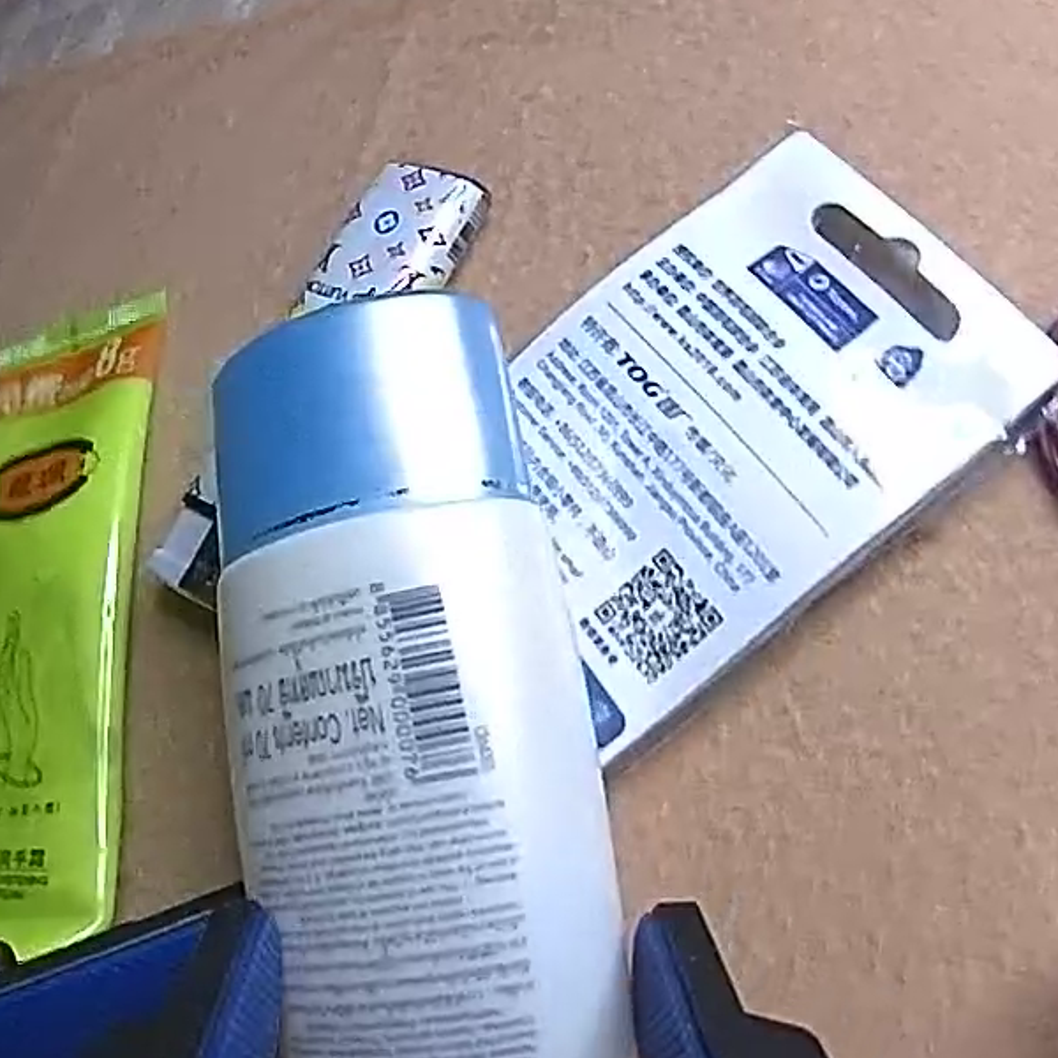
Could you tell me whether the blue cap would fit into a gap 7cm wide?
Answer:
Yes.
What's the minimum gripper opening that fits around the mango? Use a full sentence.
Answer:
I'd need a view that shows the mango, and this one doesn't.
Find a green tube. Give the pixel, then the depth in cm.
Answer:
x=50, y=644, 17.9cm
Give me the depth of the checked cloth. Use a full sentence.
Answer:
This image doesn't seem to have a checked cloth in it.
